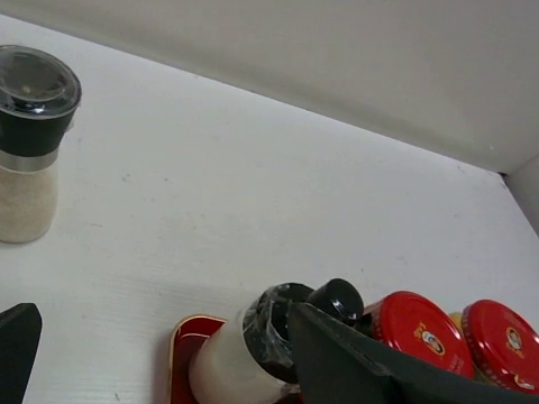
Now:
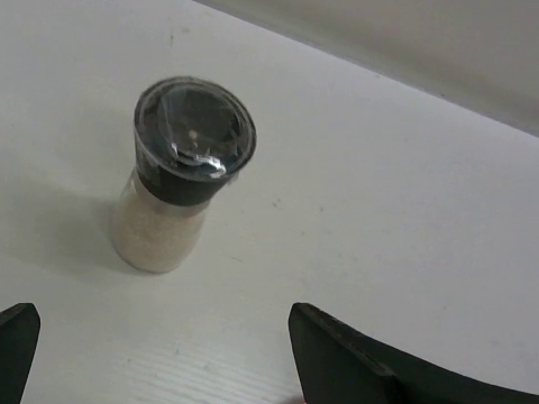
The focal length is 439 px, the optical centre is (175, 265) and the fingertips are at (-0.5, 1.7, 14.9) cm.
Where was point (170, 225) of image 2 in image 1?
[24, 188]
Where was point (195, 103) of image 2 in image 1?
[23, 62]
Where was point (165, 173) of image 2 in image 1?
[5, 116]
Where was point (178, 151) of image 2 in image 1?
[12, 97]
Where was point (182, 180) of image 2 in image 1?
[21, 120]
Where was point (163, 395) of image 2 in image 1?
[48, 344]
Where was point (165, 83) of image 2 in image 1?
out of view
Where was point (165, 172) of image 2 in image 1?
[4, 115]
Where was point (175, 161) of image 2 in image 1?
[12, 105]
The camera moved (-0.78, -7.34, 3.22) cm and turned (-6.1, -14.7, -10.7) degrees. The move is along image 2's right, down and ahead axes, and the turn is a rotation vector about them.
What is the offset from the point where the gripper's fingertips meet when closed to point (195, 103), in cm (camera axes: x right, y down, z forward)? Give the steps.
Same point in image 1: (23, 62)
Lens distortion: small
With the camera's turn undone = (23, 62) rotated by (6.1, 14.7, 10.7) degrees = (180, -2)
Parallax in y = -2 - 103 = -105 px
Pixels from centre = -2 - 265 = -267 px
Depth = (focal length * move down - pixels from centre * move ahead) / parallax = (439 * (-7.34) - (-267) * 3.22) / (-105) = (-3222.26 - (-859.74)) / (-105) = -2362.52 / (-105) = 22.5 cm
Right of the camera = (x - centre x) * depth / focal length = (195 - 175) * 22.5 / 439 = 1.0 cm
Down from the camera = (y - centre y) * depth / focal length = (103 - 265) * 22.5 / 439 = -8.3 cm
From the fingertips = (right, down, depth) - fingertips = (1.0, -8.3, 22.5) - (-0.5, 1.7, 14.9) = (1.5, -10.0, 7.6) cm
If I closed now, would that point be between the fingertips? no
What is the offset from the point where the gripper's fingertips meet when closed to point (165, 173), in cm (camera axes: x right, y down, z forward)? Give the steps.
Same point in image 1: (5, 116)
Lens distortion: small
With the camera's turn undone = (5, 116) rotated by (6.1, 14.7, 10.7) degrees = (154, 53)
Parallax in y = 53 - 173 = -120 px
Pixels from centre = 53 - 265 = -212 px
Depth = (focal length * move down - pixels from centre * move ahead) / parallax = (439 * (-7.34) - (-212) * 3.22) / (-120) = (-3222.26 - (-682.64)) / (-120) = -2539.62 / (-120) = 21.2 cm
Right of the camera = (x - centre x) * depth / focal length = (165 - 175) * 21.2 / 439 = -0.5 cm
Down from the camera = (y - centre y) * depth / focal length = (173 - 265) * 21.2 / 439 = -4.4 cm
From the fingertips = (right, down, depth) - fingertips = (-0.5, -4.4, 21.2) - (-0.5, 1.7, 14.9) = (0.0, -6.1, 6.3) cm
If I closed now, would that point be between the fingertips? no
